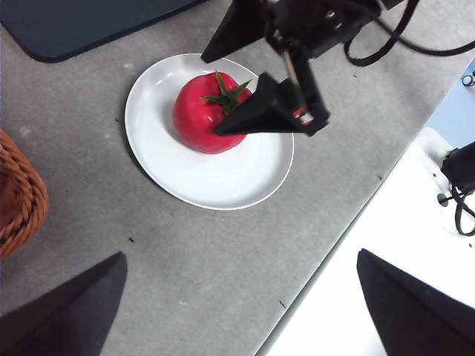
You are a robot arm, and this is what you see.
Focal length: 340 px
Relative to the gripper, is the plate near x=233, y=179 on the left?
Yep.
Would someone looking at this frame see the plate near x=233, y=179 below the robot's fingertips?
Nope.
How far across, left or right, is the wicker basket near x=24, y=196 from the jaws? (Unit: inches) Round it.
Left 6in.
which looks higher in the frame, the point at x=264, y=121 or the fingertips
The point at x=264, y=121.
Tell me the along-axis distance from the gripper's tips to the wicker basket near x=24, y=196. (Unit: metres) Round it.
0.11m.
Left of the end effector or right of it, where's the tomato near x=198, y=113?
Left.
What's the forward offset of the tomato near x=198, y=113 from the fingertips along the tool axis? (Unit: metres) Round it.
0.22m.
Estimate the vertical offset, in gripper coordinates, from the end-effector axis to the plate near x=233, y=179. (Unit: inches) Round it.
Down 2in.
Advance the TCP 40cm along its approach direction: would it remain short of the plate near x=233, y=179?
Nope.
